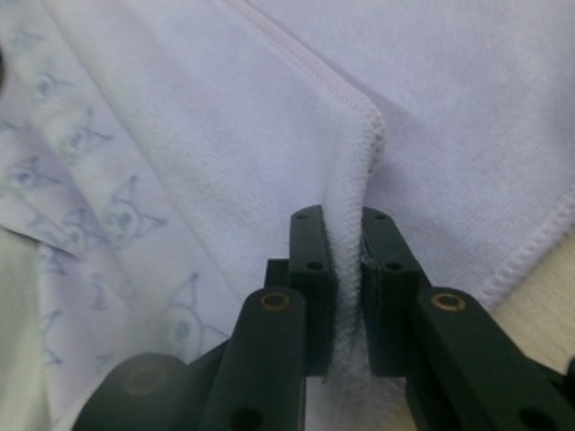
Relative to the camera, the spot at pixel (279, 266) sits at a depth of 9.1 centimeters.
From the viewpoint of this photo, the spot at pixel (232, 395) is 5.0 centimeters away.
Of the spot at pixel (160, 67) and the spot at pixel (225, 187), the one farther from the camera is the spot at pixel (160, 67).
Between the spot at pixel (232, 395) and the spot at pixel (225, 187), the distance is 10.9 centimeters.
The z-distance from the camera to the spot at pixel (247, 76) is 16.9 centimeters.
